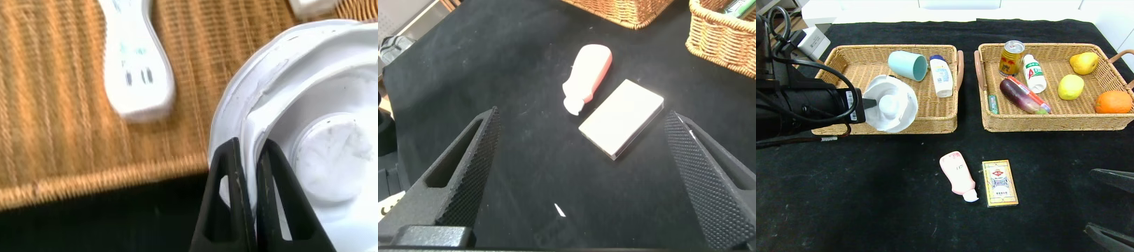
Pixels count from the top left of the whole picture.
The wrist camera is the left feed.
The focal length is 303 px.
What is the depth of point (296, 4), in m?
0.26
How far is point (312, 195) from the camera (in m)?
0.13
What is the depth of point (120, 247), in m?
0.23
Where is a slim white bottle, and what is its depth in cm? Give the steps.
Pixel: (132, 50)
Endpoints: (103, 58), (164, 52)
Size in the image = sqrt((164 - 103)^2 + (58 - 52)^2) = 61 px
Actual size: about 4.2 cm
Depth = focal length * actual size / size in the image = 303 * 4.2 / 61 = 20.9 cm
